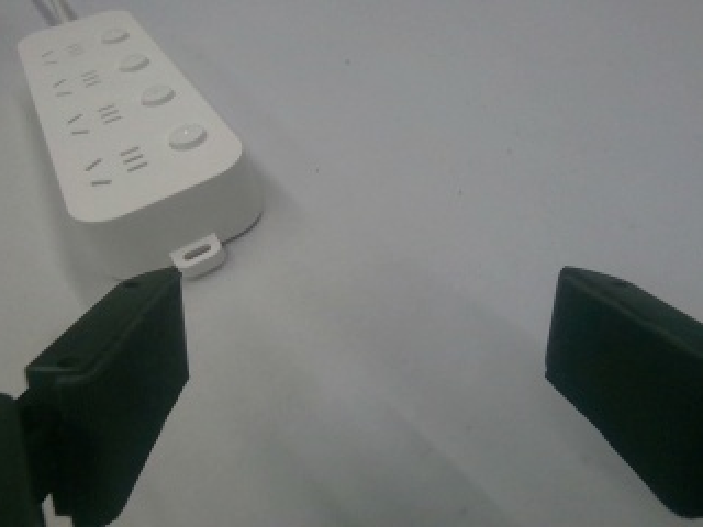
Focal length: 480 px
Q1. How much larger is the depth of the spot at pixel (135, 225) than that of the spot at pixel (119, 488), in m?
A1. ~0.094 m.

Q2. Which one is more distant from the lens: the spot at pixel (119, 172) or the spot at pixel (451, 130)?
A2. The spot at pixel (451, 130).

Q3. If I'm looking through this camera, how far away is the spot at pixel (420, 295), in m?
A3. ~0.167 m.

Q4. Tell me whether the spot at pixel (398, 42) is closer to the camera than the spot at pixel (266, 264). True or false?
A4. False.

